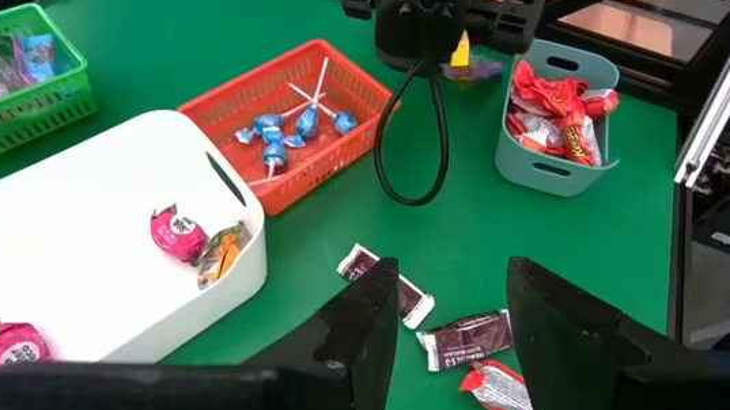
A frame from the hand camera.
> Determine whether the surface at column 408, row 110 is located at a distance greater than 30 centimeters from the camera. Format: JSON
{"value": true}
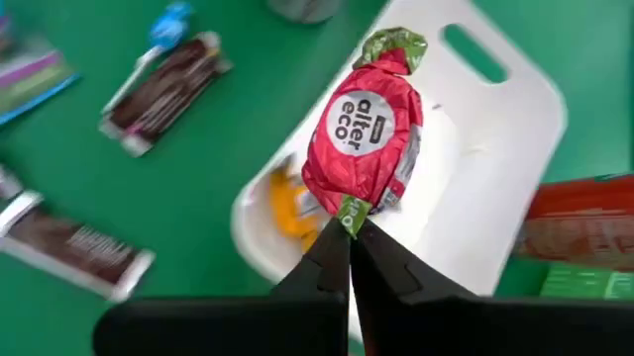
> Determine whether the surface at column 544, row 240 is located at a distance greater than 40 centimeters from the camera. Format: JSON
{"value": false}
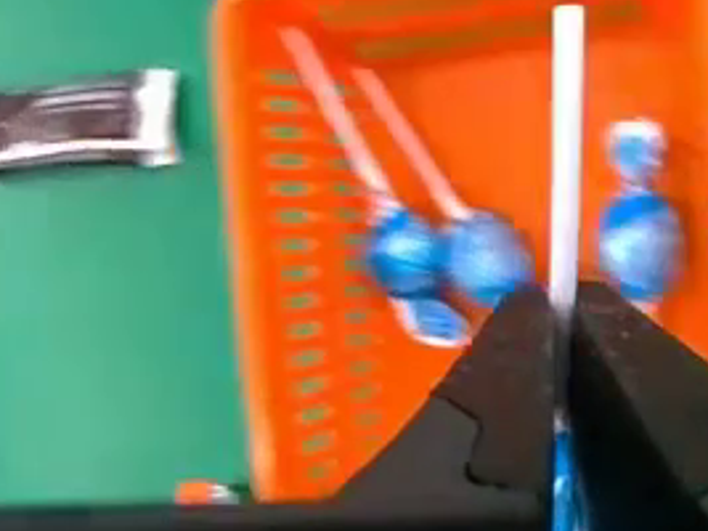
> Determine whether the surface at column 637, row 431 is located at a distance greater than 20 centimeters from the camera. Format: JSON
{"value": false}
